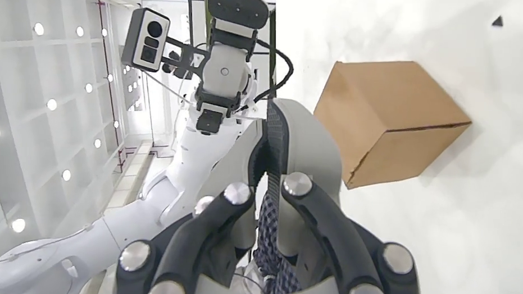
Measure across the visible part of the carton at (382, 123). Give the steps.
Real span: about 12.3 cm
Endpoints: (331, 70), (425, 169)
Span in pixels = sqrt((425 - 331)^2 + (169 - 70)^2) = 137 px
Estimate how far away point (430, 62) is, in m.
0.234
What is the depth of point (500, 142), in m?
0.178
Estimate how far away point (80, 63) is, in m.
5.367
